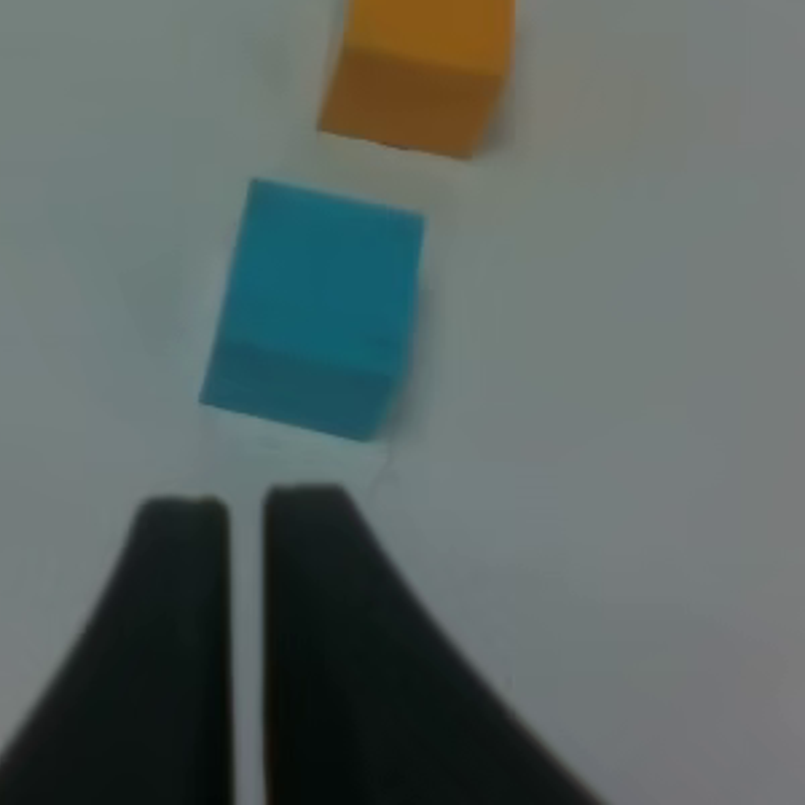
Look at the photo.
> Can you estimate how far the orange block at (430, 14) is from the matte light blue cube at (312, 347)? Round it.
approx. 4 in
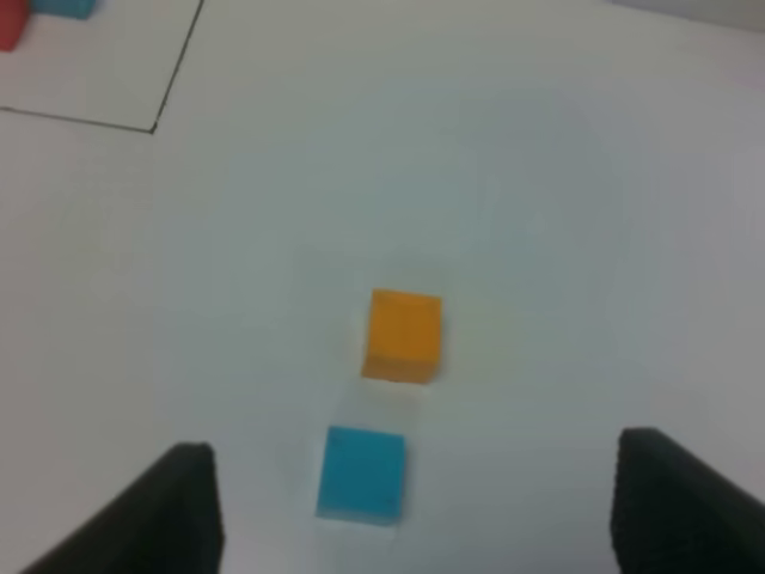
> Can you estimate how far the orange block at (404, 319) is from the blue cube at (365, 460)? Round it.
approx. 3 in
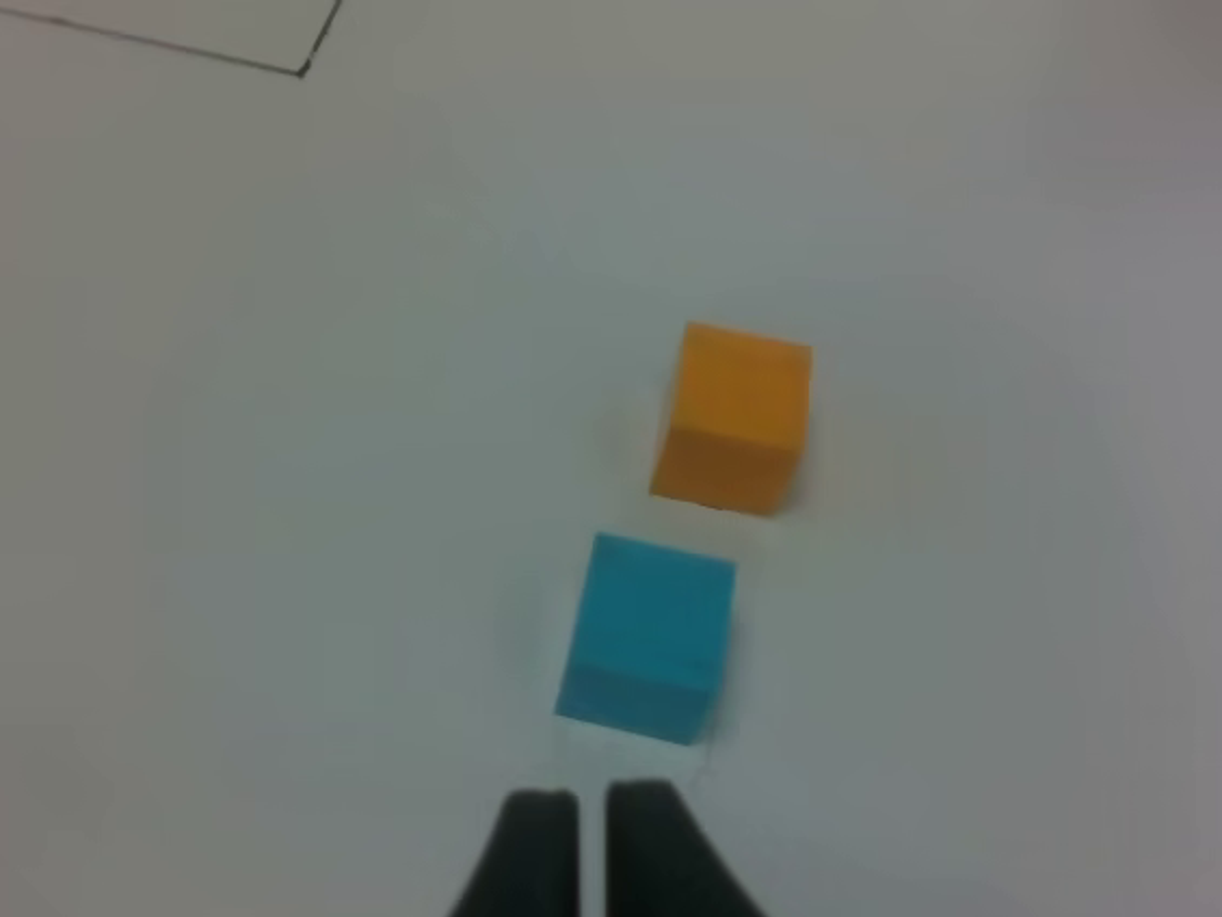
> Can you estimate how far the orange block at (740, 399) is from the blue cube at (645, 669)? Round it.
approx. 4 in
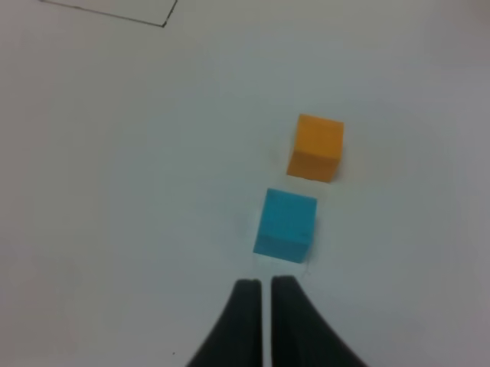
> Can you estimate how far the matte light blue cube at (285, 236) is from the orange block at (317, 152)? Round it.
approx. 3 in
